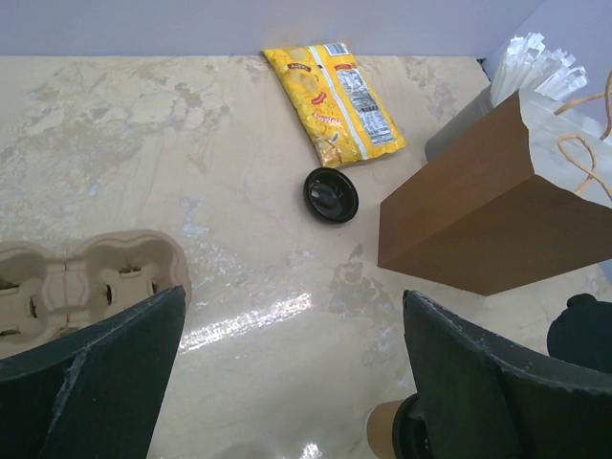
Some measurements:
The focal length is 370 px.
1. Which is closer to the camera if you compare the spot at <31, 74> and the spot at <229, 421>?
a. the spot at <31, 74>
b. the spot at <229, 421>
b
2. Length of the straight line joining the spot at <229, 421> and the carrier near <97, 277>?
a. 0.106 metres
b. 0.406 metres
c. 0.207 metres
d. 0.796 metres
c
3. So is the carrier near <97, 277> further from the camera than 0.17 metres, would you say?
a. Yes
b. No
a
4. Depth check: which is nearer the camera, the spot at <168, 86> or the spot at <519, 160>?
a. the spot at <168, 86>
b. the spot at <519, 160>
b
